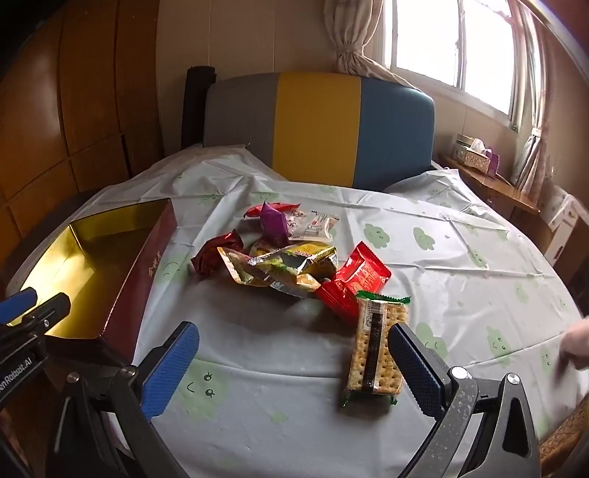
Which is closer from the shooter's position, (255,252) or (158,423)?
(158,423)

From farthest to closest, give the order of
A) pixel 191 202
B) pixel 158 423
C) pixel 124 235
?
pixel 191 202, pixel 124 235, pixel 158 423

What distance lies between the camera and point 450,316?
0.23 m

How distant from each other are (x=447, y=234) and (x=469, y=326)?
23.2 centimetres

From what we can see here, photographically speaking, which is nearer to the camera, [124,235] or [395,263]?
[395,263]

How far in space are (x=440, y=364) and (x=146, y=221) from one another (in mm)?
435

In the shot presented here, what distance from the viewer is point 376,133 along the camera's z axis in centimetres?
83.2

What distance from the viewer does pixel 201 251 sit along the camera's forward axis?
0.905ft

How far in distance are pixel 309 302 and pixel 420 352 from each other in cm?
17.2

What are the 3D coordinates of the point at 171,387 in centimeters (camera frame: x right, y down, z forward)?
(-5.1, 5.4, 7.3)

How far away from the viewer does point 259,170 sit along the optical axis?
31.45 inches

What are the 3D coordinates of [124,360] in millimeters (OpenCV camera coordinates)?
(-163, 101, 157)

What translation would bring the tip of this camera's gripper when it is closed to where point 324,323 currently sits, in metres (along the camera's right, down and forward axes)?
(0.031, 0.031, 0.095)

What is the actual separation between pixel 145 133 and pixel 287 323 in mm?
1499

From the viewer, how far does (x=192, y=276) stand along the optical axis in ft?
0.88

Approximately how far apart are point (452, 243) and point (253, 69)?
4.207 feet

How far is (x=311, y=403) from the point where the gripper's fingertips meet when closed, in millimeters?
90

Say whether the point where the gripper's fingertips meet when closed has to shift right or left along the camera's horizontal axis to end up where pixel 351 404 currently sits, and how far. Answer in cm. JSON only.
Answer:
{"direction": "right", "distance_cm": 4.8}

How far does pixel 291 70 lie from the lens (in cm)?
92.0

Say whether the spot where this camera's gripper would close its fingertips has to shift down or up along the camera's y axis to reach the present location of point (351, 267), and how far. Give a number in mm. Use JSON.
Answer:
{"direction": "up", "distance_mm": 25}

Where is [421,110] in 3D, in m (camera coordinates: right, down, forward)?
(0.587, -0.672, 0.746)

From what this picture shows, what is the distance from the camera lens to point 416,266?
30.2 cm

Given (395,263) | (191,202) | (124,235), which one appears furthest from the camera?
(191,202)

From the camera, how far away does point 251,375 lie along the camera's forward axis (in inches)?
6.88

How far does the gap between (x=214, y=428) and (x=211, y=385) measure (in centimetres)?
4.0

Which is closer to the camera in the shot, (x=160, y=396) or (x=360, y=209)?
(x=160, y=396)

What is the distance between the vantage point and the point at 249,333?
0.688ft
